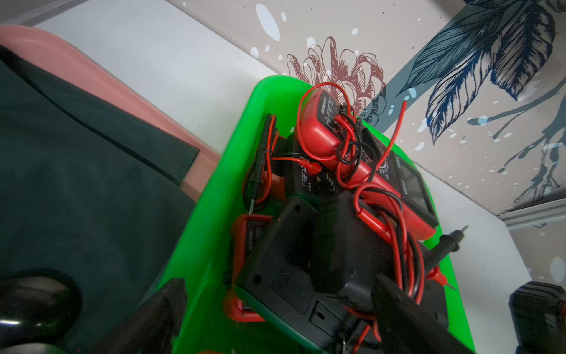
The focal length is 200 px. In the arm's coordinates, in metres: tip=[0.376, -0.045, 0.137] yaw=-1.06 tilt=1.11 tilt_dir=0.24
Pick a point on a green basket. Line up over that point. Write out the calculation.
Green basket: pixel (199, 258)
Spot straight below the gripper: (246, 291)
Gap right in the picture ≈ -0.034 m
Gap up in the picture ≈ 0.015 m
Picture right, in the arm's axes = (cos(yaw), sin(yaw)) = (cos(-1.06), sin(-1.06)) = (0.489, -0.872)
Picture up, in the arm's axes = (-sin(yaw), cos(yaw)) = (0.872, 0.489)
Move = gap right × picture right + gap up × picture up = -0.034 × (0.489, -0.872) + 0.015 × (0.872, 0.489) = (-0.004, 0.037) m
Target = tip + move = (0.376, -0.045) + (-0.004, 0.037) = (0.372, -0.008) m
Length of the move = √((-0.004)² + 0.037²) = 0.037 m
Already lined up (within 0.02 m)? 0.037 ≥ 0.02, so no
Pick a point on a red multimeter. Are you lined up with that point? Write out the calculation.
Red multimeter: pixel (248, 229)
Spot straight below the gripper: (246, 291)
Gap right in the picture ≈ 0.007 m
Gap up in the picture ≈ 0.047 m
Picture right, in the arm's axes = (cos(yaw), sin(yaw)) = (cos(-1.06), sin(-1.06)) = (0.489, -0.872)
Picture up, in the arm's axes = (-sin(yaw), cos(yaw)) = (0.872, 0.489)
Move = gap right × picture right + gap up × picture up = 0.007 × (0.489, -0.872) + 0.047 × (0.872, 0.489) = (0.044, 0.017) m
Target = tip + move = (0.376, -0.045) + (0.044, 0.017) = (0.420, -0.028) m
Length of the move = √(0.044² + 0.017²) = 0.047 m
Lined up (within 0.02 m)? 0.047 ≥ 0.02, so no
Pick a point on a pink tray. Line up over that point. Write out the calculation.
Pink tray: pixel (73, 69)
Spot straight below the gripper: (246, 291)
Gap right in the picture ≈ -0.188 m
Gap up in the picture ≈ 0.196 m
Picture right, in the arm's axes = (cos(yaw), sin(yaw)) = (cos(-1.06), sin(-1.06)) = (0.489, -0.872)
Picture up, in the arm's axes = (-sin(yaw), cos(yaw)) = (0.872, 0.489)
Move = gap right × picture right + gap up × picture up = -0.188 × (0.489, -0.872) + 0.196 × (0.872, 0.489) = (0.079, 0.260) m
Target = tip + move = (0.376, -0.045) + (0.079, 0.260) = (0.455, 0.215) m
Length of the move = √(0.079² + 0.260²) = 0.272 m
Already lined up (within 0.02 m)? 0.272 ≥ 0.02, so no
